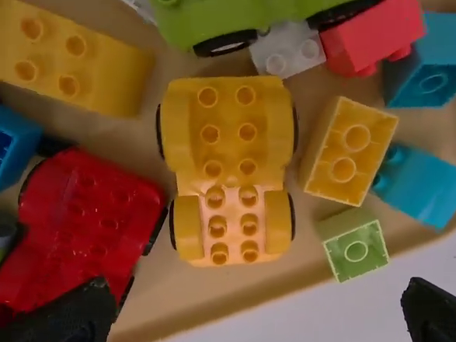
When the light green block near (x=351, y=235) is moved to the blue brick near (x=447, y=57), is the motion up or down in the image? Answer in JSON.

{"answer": "up"}

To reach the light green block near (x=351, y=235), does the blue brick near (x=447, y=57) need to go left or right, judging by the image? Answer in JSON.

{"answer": "left"}

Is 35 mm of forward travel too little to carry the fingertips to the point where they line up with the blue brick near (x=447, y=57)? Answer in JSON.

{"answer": true}

